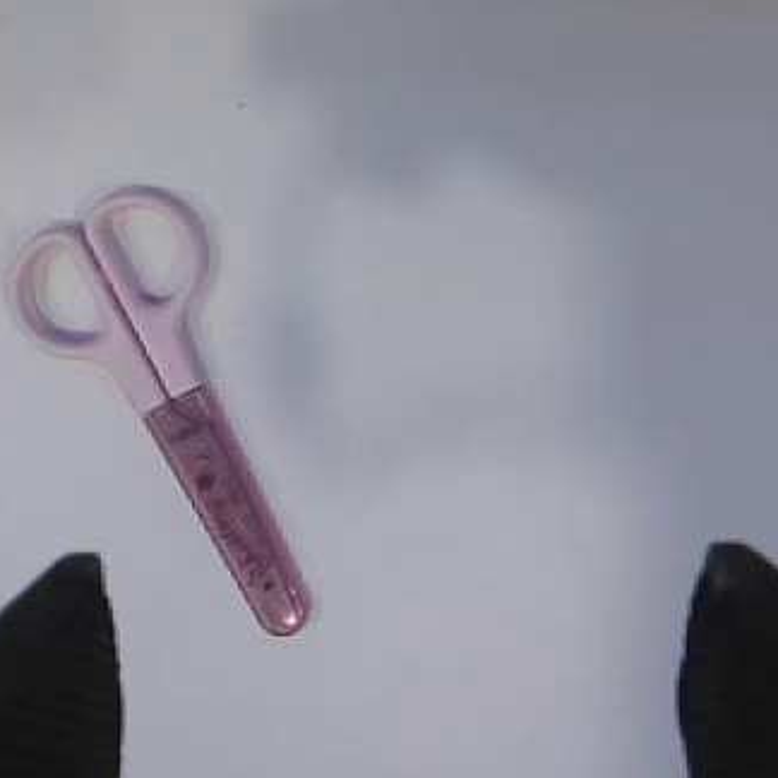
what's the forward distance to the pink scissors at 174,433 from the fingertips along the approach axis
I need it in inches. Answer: 6.7 in ahead.
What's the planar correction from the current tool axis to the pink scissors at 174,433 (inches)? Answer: Move 2.2 in to the left and 3.0 in down.
